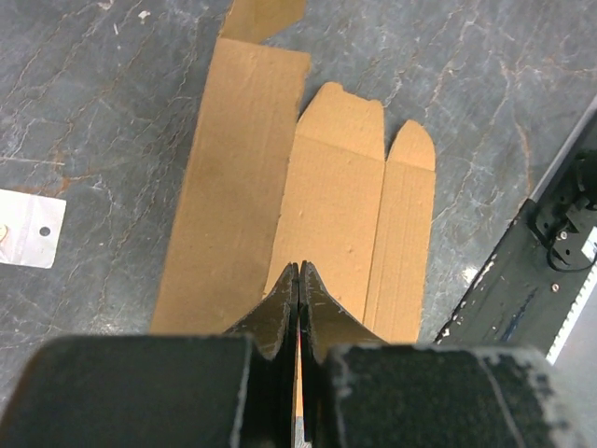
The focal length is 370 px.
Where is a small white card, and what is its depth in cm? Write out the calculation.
Pixel: (32, 218)
Endpoints: (21, 265), (33, 195)
Apparent size = sqrt((33 - 21)**2 + (265 - 195)**2) = 71 px
True size ~ 4.4 cm
Distance from the camera = focal length * true size / apparent size = 370 * 4.4 / 71 = 22.9 cm
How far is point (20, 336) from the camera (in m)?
0.22
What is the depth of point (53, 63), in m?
0.24
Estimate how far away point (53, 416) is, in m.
0.03
